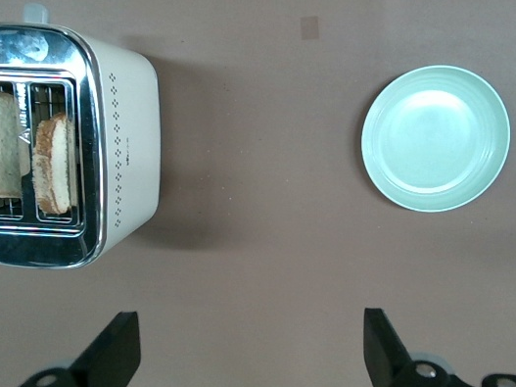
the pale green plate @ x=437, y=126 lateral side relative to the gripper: right
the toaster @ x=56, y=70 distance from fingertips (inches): 12.7
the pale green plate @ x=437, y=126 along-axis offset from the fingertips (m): 0.370
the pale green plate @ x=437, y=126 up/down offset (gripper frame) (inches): up 3.8
